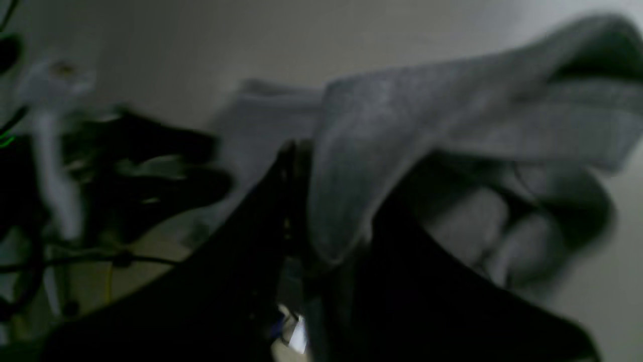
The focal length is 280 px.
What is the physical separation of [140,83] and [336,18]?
23.6cm

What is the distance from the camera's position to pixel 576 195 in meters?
0.19

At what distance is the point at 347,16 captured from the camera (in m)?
0.26

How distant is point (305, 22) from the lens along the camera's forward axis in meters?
0.27

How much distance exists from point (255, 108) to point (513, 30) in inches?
9.19

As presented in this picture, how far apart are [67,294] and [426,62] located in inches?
17.83

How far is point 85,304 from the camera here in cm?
30.4

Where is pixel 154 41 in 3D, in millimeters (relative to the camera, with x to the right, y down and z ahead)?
(-196, -164, 321)

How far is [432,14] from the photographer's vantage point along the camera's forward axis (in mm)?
242

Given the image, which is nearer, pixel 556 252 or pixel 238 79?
pixel 556 252

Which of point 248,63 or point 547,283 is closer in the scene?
point 547,283

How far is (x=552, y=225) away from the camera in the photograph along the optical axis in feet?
0.62

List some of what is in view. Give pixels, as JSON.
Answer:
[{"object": "shirt", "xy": [402, 125]}]

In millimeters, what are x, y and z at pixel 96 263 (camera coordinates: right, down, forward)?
(-252, 91, 304)

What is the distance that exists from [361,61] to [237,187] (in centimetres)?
16.7

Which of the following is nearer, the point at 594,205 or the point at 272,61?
the point at 594,205

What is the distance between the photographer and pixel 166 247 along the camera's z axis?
0.938 feet

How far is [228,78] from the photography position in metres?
0.29
